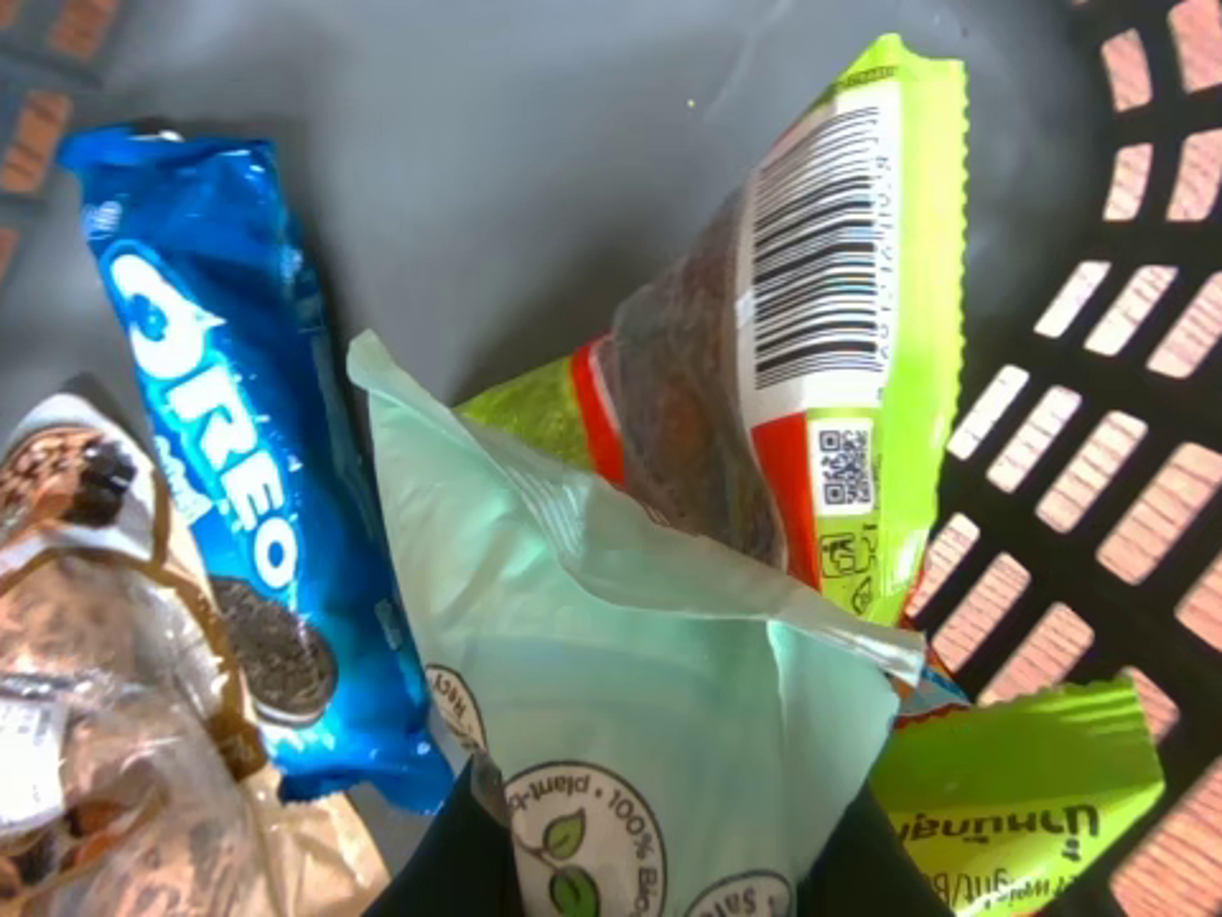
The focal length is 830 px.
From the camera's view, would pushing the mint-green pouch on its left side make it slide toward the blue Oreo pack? No
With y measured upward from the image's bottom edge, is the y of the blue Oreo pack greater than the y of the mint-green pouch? Yes
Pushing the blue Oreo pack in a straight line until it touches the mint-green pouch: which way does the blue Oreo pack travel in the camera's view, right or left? Right
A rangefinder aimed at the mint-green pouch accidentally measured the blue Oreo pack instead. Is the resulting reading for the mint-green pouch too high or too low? Too high
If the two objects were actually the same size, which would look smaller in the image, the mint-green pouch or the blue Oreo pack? The blue Oreo pack
